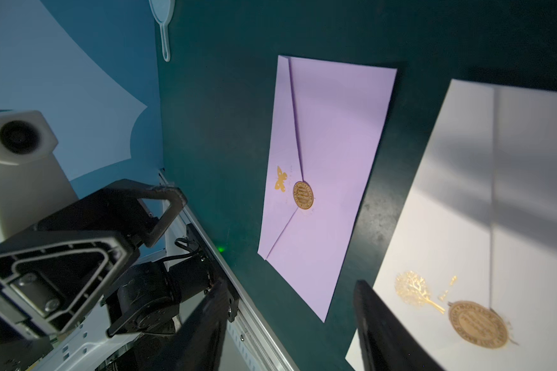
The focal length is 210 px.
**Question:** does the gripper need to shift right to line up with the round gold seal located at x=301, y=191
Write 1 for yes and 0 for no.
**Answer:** 1

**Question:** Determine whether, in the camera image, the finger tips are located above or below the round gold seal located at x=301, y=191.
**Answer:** Below.

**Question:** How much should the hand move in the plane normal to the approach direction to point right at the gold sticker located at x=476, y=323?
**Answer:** Right 11 cm / down 4 cm.

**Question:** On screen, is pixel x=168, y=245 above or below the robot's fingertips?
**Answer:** Above.

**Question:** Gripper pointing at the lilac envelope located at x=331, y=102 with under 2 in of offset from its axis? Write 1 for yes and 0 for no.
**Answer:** 0

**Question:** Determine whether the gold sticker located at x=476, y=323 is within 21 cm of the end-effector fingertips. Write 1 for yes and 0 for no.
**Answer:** 1

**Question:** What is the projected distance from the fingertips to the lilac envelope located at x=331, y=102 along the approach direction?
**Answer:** Roughly 11 cm.

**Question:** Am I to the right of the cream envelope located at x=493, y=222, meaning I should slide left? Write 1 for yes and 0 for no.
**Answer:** 0

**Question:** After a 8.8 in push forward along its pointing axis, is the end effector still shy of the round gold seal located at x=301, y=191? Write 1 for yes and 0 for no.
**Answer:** 0

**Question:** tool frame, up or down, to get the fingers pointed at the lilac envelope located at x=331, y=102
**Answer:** Up.

